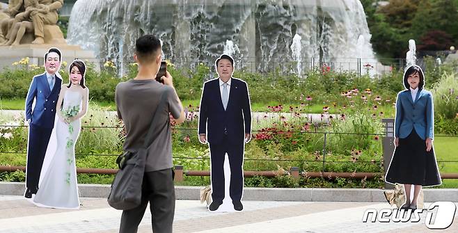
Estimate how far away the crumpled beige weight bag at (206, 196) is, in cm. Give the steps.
Opposite edges: (206, 185), (206, 208)
True size ≈ 25.3 cm
Size in the image = 208 − 185 = 23 px
Focal length ≈ 910 px
Depth = focal length × true size / size in the image = 910 × 25.3 / 23 = 1001.0 cm
